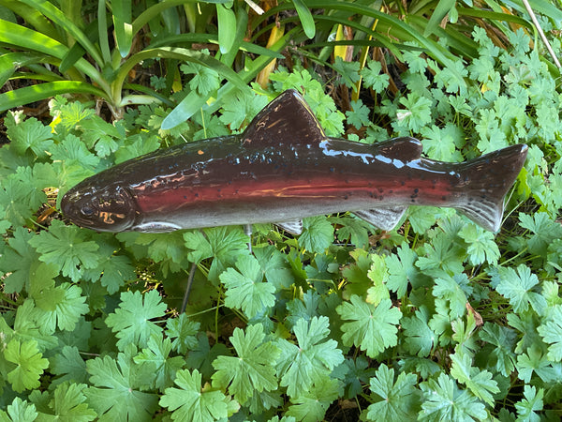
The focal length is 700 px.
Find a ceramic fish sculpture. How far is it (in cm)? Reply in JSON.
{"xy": [289, 180], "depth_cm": 62.5}
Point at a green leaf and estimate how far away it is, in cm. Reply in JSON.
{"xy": [307, 356], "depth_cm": 66.7}
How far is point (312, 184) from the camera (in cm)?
62.8
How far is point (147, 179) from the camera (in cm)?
61.7
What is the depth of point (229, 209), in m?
0.634
